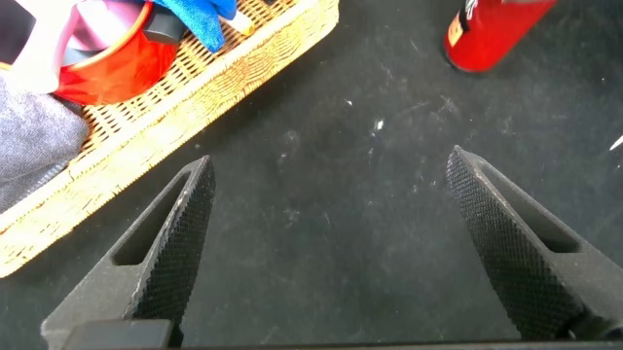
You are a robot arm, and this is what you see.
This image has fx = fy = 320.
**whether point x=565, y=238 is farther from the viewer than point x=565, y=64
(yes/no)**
no

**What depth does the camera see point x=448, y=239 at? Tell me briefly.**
The camera is 11.0 inches from point x=448, y=239.

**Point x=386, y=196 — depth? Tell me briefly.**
Around 11.2 inches.

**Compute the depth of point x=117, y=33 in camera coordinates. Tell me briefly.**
Point x=117, y=33 sits about 10.1 inches away.

